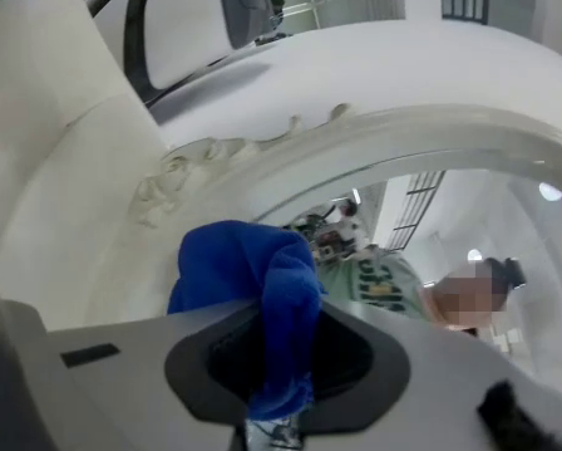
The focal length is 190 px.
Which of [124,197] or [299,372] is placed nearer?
[299,372]

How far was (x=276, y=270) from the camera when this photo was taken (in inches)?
3.81

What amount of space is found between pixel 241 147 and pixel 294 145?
7.1cm

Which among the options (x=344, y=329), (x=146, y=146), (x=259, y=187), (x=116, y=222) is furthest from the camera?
(x=146, y=146)

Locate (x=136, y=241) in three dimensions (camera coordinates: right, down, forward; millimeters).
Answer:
(-168, 23, 194)

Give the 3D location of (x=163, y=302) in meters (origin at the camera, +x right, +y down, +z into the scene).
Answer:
(-0.108, 0.073, 0.159)

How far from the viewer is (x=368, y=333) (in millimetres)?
66

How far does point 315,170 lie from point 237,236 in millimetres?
99

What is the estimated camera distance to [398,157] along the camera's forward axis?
0.540ft

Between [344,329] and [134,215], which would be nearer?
[344,329]

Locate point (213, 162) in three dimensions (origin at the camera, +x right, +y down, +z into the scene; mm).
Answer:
(-85, -77, 223)

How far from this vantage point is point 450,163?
16.0 centimetres

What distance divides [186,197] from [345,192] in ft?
0.570

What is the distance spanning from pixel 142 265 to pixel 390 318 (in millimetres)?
213

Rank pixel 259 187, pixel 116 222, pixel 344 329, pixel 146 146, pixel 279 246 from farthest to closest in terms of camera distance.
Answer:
pixel 146 146 → pixel 116 222 → pixel 259 187 → pixel 279 246 → pixel 344 329

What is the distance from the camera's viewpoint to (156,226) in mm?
194

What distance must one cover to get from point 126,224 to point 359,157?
0.297 meters

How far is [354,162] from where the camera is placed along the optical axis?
0.555ft

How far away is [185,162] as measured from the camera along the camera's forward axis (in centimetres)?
21.6

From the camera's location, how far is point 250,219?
181 millimetres

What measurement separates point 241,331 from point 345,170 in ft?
0.523

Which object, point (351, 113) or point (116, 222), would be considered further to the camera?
point (116, 222)

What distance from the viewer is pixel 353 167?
17.2 cm
